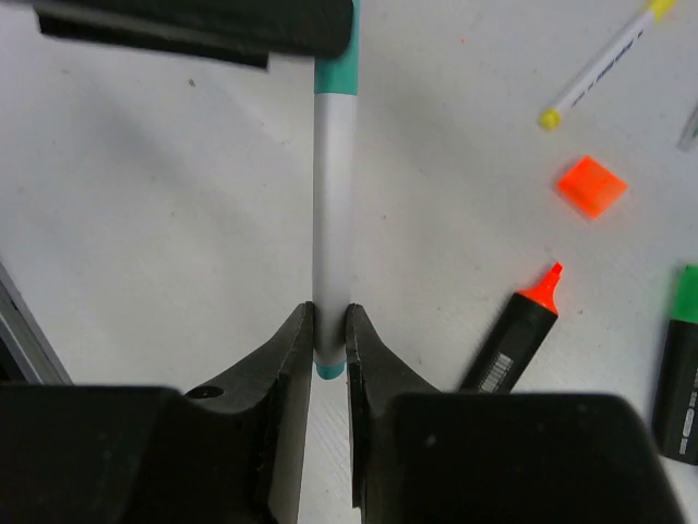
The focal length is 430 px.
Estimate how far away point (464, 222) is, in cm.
27.2
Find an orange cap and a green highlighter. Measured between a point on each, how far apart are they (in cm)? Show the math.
Orange cap: pixel (590, 186), depth ≈ 25.0 cm
Green highlighter: pixel (674, 420), depth ≈ 22.3 cm
Gap in the image plane ≈ 13.2 cm
Depth gap = 25.0 − 22.3 = 2.7 cm
Total distance = √(gap in the image plane² + depth gap²) = √(13.2² + 2.7²) = 13.5 cm
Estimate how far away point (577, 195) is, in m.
0.253
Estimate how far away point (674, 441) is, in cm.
22.2
